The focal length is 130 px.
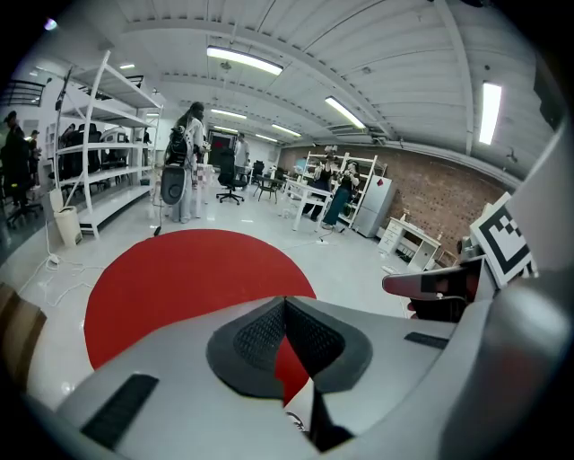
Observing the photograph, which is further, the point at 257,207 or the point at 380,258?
the point at 257,207

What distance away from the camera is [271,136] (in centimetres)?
478.7

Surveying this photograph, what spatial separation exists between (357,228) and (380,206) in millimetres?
766

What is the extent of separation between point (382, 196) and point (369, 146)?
1.802 meters

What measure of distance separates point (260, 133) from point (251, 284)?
6091 millimetres

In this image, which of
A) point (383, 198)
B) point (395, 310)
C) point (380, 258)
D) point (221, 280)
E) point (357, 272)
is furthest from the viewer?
point (383, 198)

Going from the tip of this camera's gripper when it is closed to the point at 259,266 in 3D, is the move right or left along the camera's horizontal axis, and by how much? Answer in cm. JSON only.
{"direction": "left", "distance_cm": 6.6}

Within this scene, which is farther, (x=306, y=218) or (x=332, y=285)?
(x=306, y=218)

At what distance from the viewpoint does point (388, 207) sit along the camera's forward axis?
110.79 inches

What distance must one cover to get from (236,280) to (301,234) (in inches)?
77.78

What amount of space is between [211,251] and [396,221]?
3256 millimetres

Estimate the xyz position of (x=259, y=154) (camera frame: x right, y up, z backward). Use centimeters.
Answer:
(-89.5, 314.3, -496.3)

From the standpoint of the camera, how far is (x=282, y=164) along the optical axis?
5.250 m

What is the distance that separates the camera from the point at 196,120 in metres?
1.098

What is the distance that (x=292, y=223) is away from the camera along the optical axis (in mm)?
2563

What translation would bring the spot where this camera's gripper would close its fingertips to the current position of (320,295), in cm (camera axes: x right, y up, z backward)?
(33.6, -50.1, -100.2)

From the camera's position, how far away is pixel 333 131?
3361 mm

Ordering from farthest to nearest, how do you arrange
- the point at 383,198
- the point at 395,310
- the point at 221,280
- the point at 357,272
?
the point at 383,198 → the point at 357,272 → the point at 395,310 → the point at 221,280

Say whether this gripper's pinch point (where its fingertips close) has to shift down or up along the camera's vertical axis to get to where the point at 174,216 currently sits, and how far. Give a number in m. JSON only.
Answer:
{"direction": "up", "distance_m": 0.277}

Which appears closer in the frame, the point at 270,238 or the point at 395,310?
the point at 395,310

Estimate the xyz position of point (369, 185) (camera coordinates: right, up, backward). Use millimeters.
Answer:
(2116, 1150, -2845)

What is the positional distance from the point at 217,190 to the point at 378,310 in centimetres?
412.0

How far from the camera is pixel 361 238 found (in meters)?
2.854

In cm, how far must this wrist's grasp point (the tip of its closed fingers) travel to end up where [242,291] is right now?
18.7

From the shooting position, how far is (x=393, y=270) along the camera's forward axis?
1.793 m

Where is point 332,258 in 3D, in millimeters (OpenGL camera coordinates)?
(681, -345, -1742)

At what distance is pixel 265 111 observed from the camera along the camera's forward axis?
3.462 m
